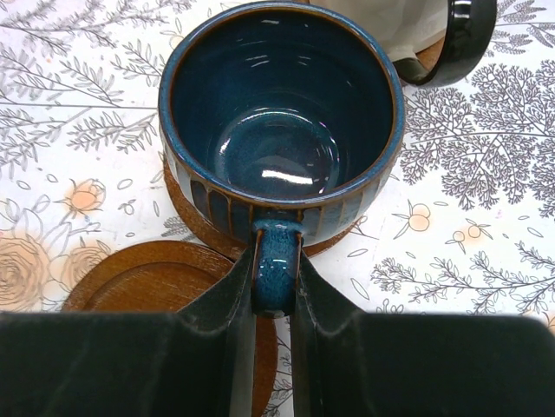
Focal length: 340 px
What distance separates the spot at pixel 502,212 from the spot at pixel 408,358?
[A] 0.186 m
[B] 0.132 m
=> A
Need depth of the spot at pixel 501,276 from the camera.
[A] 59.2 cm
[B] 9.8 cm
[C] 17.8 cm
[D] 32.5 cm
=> C
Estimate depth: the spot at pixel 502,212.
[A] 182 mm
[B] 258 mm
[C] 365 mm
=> A
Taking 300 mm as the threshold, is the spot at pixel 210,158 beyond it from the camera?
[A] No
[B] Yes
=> A
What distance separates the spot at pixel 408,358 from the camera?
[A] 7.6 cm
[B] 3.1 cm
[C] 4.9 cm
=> B
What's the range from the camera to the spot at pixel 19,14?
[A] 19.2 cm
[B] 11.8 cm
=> A
